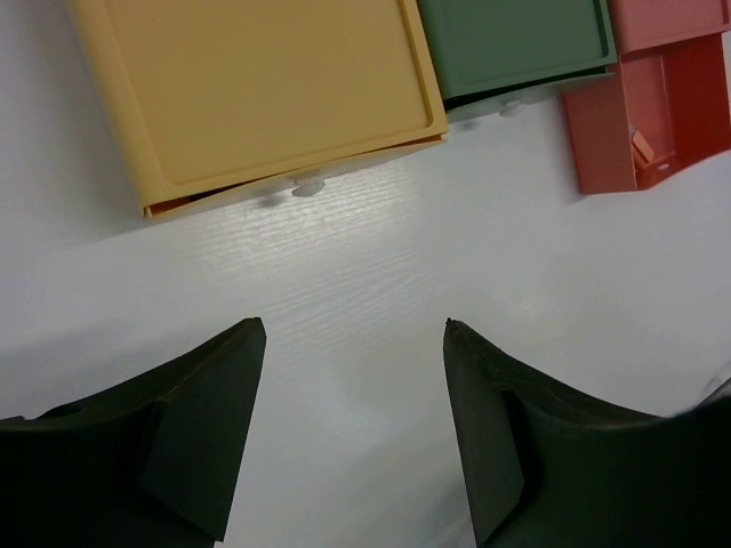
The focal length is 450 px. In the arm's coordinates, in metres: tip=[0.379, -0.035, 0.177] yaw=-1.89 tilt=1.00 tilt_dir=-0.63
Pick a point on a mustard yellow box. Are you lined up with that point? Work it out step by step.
Mustard yellow box: pixel (237, 97)
Going straight down, the gripper lands at: (248, 315)
Gap right in the picture ≈ -0.022 m
Gap up in the picture ≈ 0.113 m
Picture right, in the arm's axes = (cos(yaw), sin(yaw)) = (cos(-1.89), sin(-1.89)) = (-0.314, -0.949)
Picture up, in the arm's axes = (-sin(yaw), cos(yaw)) = (0.949, -0.314)
Move = gap right × picture right + gap up × picture up = -0.022 × (-0.314, -0.949) + 0.113 × (0.949, -0.314) = (0.114, -0.015) m
Target = tip + move = (0.379, -0.035) + (0.114, -0.015) = (0.493, -0.050) m
Length of the move = √(0.114² + (-0.015)²) = 0.115 m
Lined up (within 0.02 m)? 0.115 ≥ 0.02, so no
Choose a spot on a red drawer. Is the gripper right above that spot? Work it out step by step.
Red drawer: pixel (645, 23)
Going straight down, the gripper lands at: (248, 315)
Gap right in the picture ≈ 0.317 m
Gap up in the picture ≈ 0.246 m
Picture right, in the arm's axes = (cos(yaw), sin(yaw)) = (cos(-1.89), sin(-1.89)) = (-0.314, -0.949)
Picture up, in the arm's axes = (-sin(yaw), cos(yaw)) = (0.949, -0.314)
Move = gap right × picture right + gap up × picture up = 0.317 × (-0.314, -0.949) + 0.246 × (0.949, -0.314) = (0.134, -0.378) m
Target = tip + move = (0.379, -0.035) + (0.134, -0.378) = (0.513, -0.413) m
Length of the move = √(0.134² + (-0.378)²) = 0.401 m
Lined up (within 0.02 m)? 0.401 ≥ 0.02, so no
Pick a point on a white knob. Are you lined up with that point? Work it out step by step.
White knob: pixel (514, 107)
Going straight down, the gripper lands at: (248, 315)
Gap right in the picture ≈ 0.202 m
Gap up in the picture ≈ 0.165 m
Picture right, in the arm's axes = (cos(yaw), sin(yaw)) = (cos(-1.89), sin(-1.89)) = (-0.314, -0.949)
Picture up, in the arm's axes = (-sin(yaw), cos(yaw)) = (0.949, -0.314)
Move = gap right × picture right + gap up × picture up = 0.202 × (-0.314, -0.949) + 0.165 × (0.949, -0.314) = (0.093, -0.244) m
Target = tip + move = (0.379, -0.035) + (0.093, -0.244) = (0.472, -0.279) m
Length of the move = √(0.093² + (-0.244)²) = 0.261 m
Lined up (within 0.02 m)? 0.261 ≥ 0.02, so no
